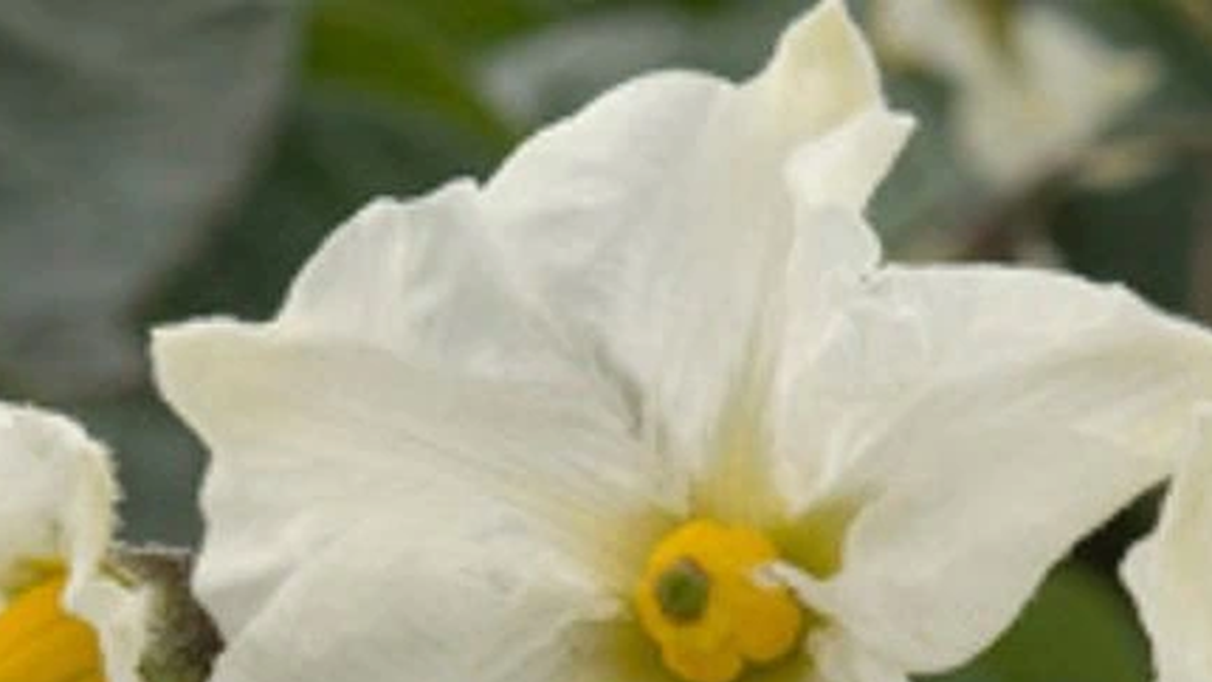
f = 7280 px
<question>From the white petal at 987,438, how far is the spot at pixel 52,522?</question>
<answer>3.3 cm</answer>
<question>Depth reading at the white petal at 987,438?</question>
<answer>23.7 cm</answer>
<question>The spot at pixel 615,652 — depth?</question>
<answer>24.4 cm</answer>
